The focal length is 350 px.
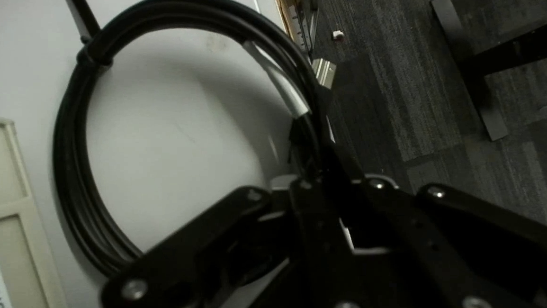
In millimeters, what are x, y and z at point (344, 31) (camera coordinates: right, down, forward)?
(387, -676, 1925)

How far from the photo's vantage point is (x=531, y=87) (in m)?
1.823

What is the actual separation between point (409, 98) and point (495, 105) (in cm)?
41.6

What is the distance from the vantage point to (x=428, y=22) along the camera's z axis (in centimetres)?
184.7

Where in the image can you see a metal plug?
(325, 73)

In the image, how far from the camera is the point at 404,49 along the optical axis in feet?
6.153

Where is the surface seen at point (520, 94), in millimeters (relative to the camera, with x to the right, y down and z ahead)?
(1287, -310, 1834)

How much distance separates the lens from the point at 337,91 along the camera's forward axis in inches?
76.95

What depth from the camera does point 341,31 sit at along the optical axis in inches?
75.83

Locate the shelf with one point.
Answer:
(173, 115)

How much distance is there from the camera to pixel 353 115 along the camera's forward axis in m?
1.946

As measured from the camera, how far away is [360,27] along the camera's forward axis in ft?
6.264

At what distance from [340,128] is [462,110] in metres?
0.637

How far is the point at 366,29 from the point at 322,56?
0.888 ft

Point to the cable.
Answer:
(71,172)

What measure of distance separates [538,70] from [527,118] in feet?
0.817

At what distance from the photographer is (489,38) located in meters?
1.786
